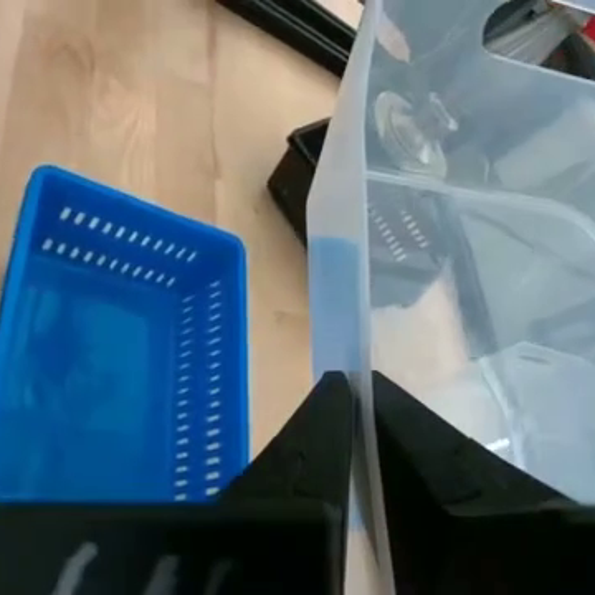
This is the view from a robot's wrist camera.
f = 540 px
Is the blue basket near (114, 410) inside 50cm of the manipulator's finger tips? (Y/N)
Y
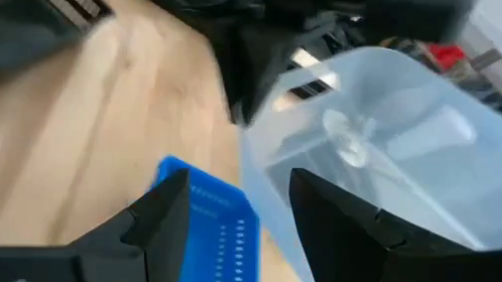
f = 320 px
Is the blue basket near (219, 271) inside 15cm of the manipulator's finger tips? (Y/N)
N
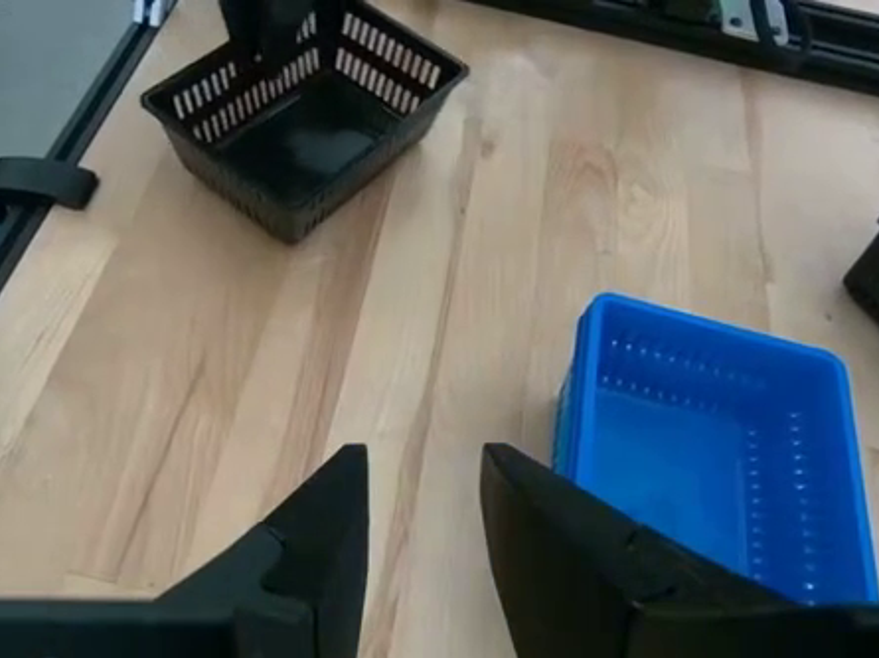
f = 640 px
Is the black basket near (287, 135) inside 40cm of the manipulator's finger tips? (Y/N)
Y
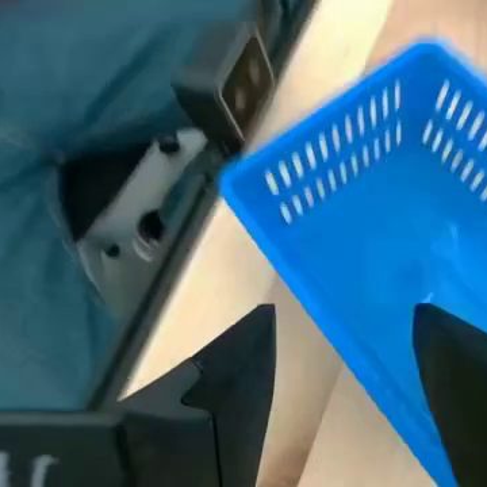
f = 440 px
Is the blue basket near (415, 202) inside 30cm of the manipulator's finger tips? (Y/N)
Y
